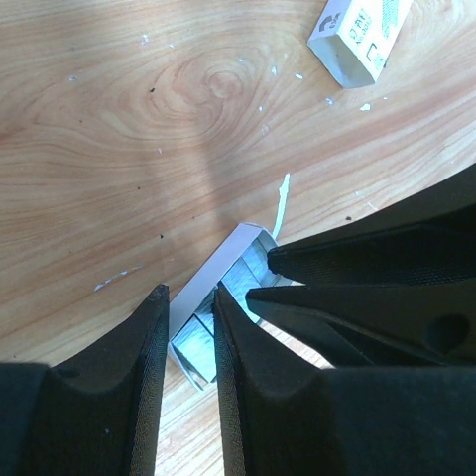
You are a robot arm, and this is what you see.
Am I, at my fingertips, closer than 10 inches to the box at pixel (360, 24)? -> Yes
